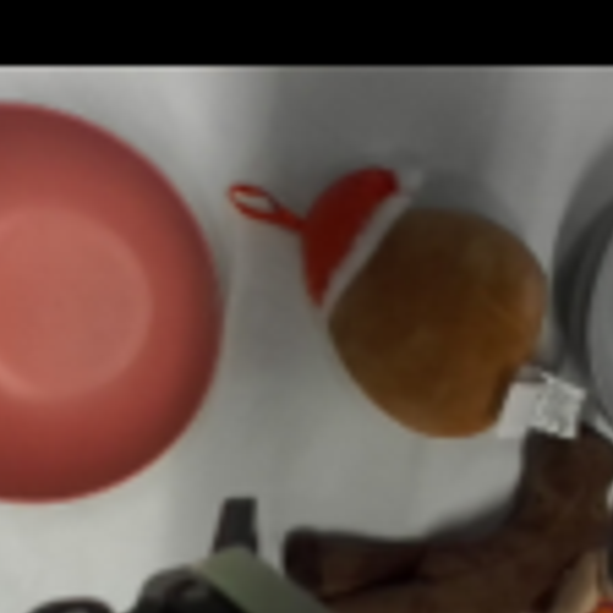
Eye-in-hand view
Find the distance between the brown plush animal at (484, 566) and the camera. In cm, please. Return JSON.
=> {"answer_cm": 33.6}
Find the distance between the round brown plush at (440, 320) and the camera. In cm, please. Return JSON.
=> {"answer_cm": 29.3}
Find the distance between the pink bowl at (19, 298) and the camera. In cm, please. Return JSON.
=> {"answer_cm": 34.9}
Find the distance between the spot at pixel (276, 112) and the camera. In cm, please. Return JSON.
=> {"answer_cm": 35.7}
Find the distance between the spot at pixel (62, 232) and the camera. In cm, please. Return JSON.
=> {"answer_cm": 34.8}
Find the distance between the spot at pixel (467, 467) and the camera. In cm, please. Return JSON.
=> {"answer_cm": 37.6}
